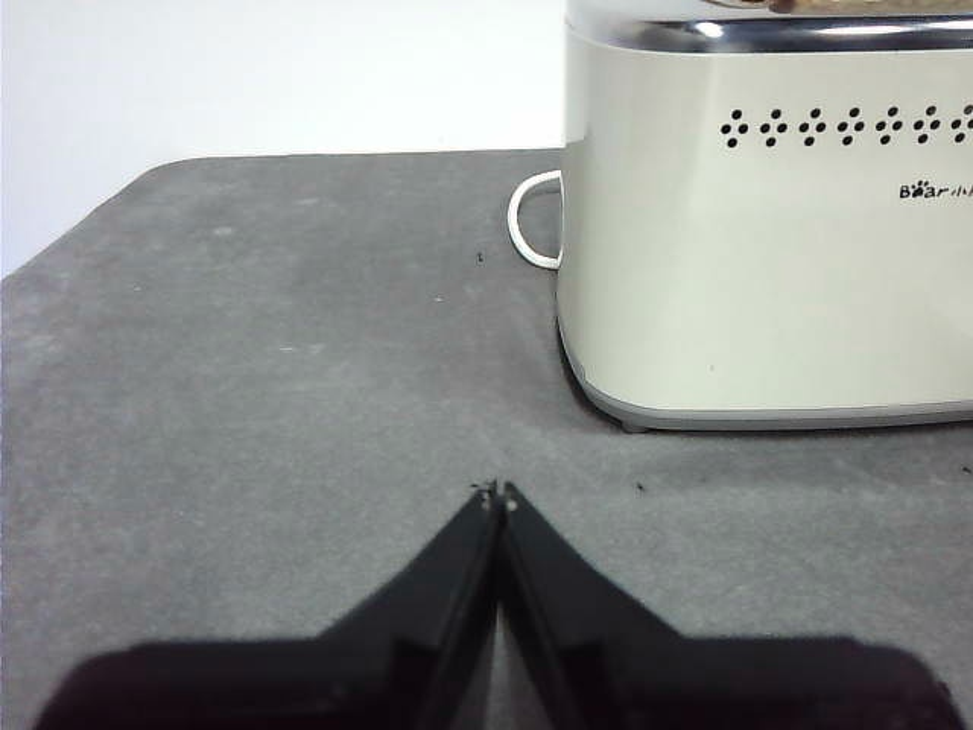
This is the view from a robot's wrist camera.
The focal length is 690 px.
What is the full left/right, up/down, forward/back move of the jaws toward the toaster at (765, 262)?
(A) right: 10.6 centimeters, up: 1.4 centimeters and forward: 15.6 centimeters
(B) left: 10.6 centimeters, up: 1.4 centimeters and forward: 15.6 centimeters
(A) right: 10.6 centimeters, up: 1.4 centimeters and forward: 15.6 centimeters
